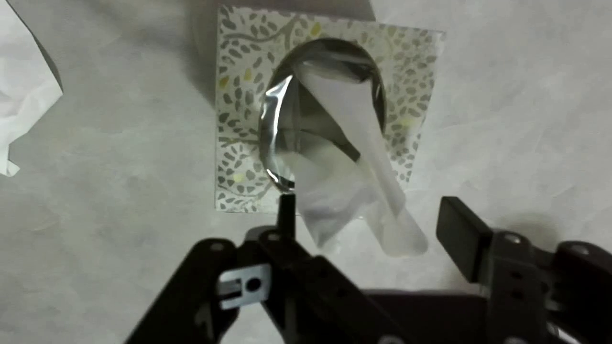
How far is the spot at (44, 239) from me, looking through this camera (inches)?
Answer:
14.1 in from the camera.
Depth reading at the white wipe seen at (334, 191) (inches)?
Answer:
6.2 in, roughly.
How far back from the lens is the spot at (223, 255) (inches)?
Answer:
Estimated at 4.3 in.
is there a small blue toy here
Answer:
no
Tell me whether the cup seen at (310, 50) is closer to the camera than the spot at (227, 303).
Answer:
I don't see the cup anywhere in the frame.
